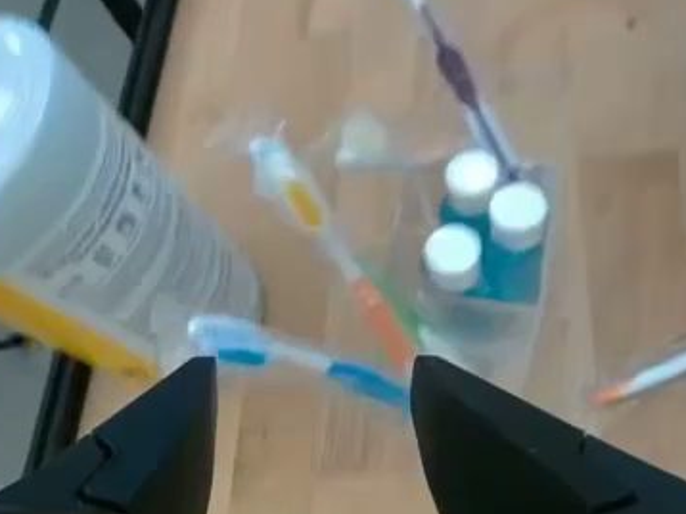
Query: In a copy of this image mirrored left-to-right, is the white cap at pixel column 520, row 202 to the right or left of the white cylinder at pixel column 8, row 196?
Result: Left
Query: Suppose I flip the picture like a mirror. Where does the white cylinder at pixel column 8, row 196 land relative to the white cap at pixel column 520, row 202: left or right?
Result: Right
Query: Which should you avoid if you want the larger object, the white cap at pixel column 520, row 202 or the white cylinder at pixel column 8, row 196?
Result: The white cap
